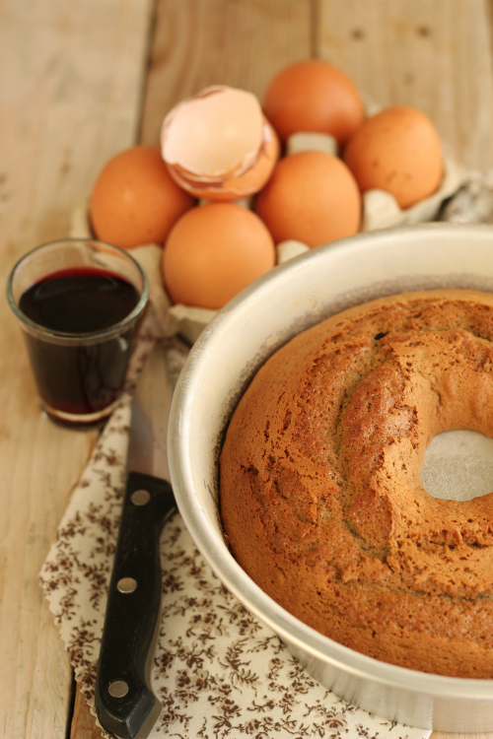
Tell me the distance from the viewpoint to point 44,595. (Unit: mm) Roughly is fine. 372 mm
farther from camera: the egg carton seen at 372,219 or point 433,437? the egg carton seen at 372,219
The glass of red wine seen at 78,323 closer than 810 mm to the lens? yep
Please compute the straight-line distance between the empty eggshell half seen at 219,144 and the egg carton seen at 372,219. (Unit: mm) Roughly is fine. 71 mm
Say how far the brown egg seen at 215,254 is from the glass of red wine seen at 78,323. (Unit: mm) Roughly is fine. 60 mm
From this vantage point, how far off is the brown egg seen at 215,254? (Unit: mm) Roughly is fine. 409 mm
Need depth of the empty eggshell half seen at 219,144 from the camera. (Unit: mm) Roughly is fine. 435 mm
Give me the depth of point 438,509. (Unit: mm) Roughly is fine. 338 mm
